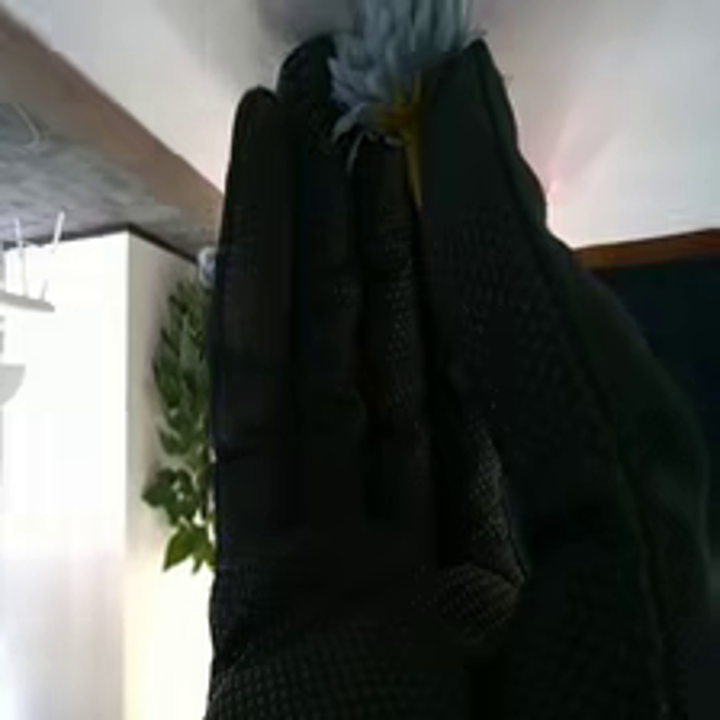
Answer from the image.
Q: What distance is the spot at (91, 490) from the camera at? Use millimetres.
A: 2021
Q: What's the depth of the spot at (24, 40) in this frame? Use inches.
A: 3.6
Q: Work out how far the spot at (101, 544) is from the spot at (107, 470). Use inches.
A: 9.1
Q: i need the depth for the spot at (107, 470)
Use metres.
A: 2.017
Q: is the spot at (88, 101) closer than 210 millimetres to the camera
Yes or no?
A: yes
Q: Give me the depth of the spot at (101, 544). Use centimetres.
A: 200.2
